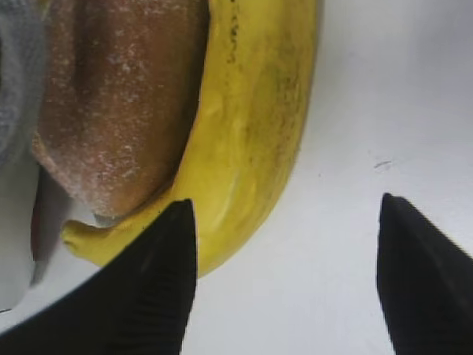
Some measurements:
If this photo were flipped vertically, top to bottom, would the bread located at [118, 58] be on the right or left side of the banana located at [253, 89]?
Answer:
Left
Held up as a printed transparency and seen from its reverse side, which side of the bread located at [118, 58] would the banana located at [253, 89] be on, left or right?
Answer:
Left
